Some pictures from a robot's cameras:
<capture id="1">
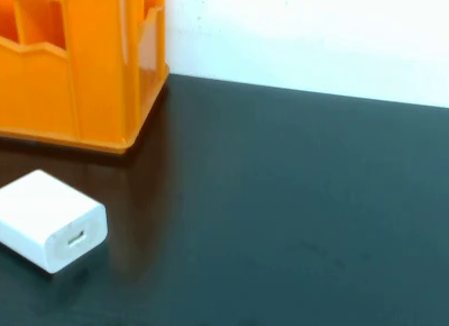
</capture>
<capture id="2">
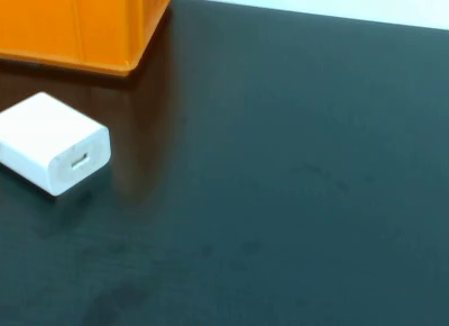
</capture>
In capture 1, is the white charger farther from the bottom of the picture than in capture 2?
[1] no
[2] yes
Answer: [1]
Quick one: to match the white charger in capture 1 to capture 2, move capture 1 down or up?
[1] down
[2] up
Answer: [2]
